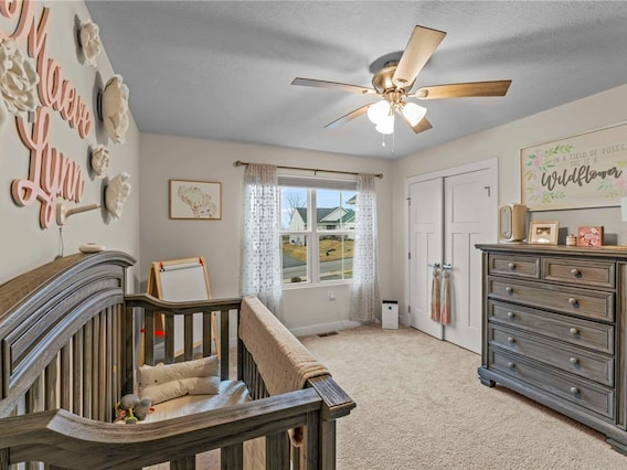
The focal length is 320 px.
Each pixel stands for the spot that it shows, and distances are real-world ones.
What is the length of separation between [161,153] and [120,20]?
194cm

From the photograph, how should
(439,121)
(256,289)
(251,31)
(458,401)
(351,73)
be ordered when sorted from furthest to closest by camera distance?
(256,289) > (439,121) > (458,401) > (351,73) > (251,31)

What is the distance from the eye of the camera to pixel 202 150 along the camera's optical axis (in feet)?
11.5

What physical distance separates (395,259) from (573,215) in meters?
2.28

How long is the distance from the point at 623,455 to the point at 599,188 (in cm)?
176

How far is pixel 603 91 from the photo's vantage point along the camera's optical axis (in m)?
2.22

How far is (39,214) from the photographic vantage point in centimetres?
101

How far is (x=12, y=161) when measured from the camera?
85cm

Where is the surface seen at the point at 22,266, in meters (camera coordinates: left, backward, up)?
(0.79, -0.91, -0.09)

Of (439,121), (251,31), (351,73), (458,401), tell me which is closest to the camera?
(251,31)

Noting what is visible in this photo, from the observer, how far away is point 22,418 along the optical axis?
2.20 ft

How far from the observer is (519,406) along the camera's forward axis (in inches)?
91.3

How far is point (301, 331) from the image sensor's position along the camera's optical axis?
4003 mm

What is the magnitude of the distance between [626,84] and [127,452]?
3298 mm

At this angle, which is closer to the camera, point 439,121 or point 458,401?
point 458,401

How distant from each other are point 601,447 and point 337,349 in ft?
7.32

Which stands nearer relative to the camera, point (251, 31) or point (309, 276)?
point (251, 31)

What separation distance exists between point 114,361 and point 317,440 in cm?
127

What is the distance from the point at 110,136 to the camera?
1.67 m

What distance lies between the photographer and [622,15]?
4.61 feet

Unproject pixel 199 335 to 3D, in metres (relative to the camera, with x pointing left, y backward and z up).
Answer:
(1.13, -3.22, -1.01)

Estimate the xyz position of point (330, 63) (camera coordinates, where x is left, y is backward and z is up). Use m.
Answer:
(-0.10, -1.85, 1.00)

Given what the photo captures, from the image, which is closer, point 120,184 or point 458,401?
point 120,184
